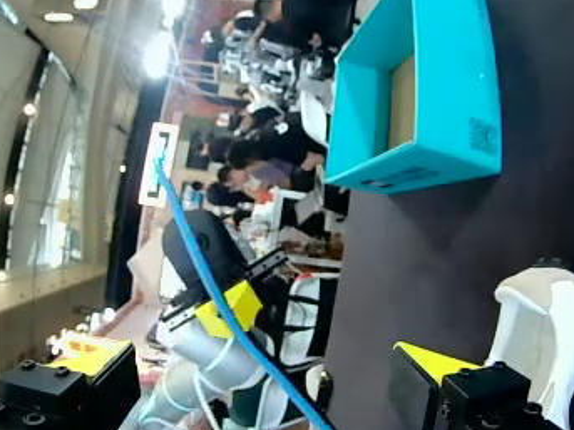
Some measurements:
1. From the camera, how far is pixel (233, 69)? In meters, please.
Maybe 4.845 m.
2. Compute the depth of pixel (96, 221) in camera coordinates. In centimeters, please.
It's 667.2 cm away.
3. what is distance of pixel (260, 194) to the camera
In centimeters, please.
305.5 cm from the camera.
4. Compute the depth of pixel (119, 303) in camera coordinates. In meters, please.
Roughly 6.745 m from the viewpoint.
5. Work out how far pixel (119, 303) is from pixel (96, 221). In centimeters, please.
Around 182.5 cm.
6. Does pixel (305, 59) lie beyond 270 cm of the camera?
Yes
